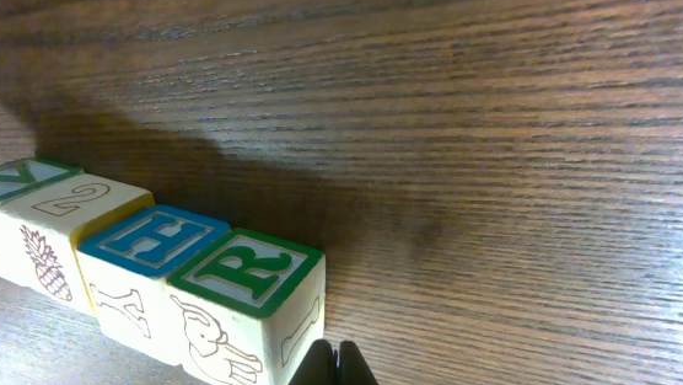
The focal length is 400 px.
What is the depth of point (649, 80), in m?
0.065
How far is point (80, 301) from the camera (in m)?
0.114
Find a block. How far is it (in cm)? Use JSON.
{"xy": [132, 254], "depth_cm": 10.1}
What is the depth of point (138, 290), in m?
0.097
